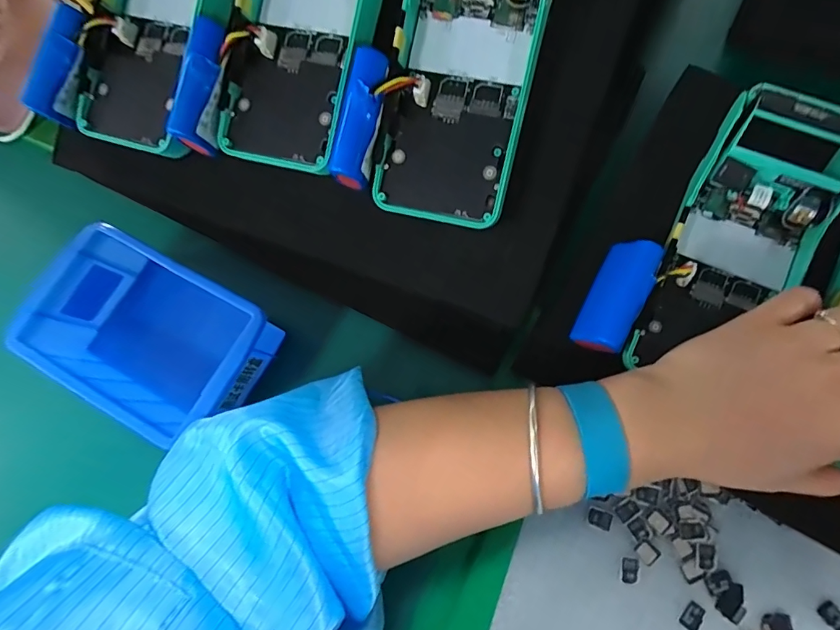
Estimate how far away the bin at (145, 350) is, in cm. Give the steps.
Opposite edges: (44, 270), (245, 400)
Physical span ≈ 16.3 cm
Span in the image = √((245 − 44)² + (400 − 270)²) = 239 px
Focal length ≈ 450 px
Depth = focal length × physical span ÷ span in the image = 450 × 16.3 ÷ 239 = 30.7 cm
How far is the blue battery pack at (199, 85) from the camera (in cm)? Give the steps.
Opposite edges: (201, 16), (190, 149)
Physical span ≈ 7.7 cm
Span in the image = √((201 − 190)² + (149 − 16)²) = 133 px
Depth = focal length × physical span ÷ span in the image = 450 × 7.7 ÷ 133 = 26.1 cm
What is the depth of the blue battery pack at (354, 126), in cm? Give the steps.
Opposite edges: (372, 46), (345, 185)
Physical span ≈ 7.7 cm
Span in the image = √((372 − 345)² + (185 − 46)²) = 142 px
Depth = focal length × physical span ÷ span in the image = 450 × 7.7 ÷ 142 = 24.4 cm
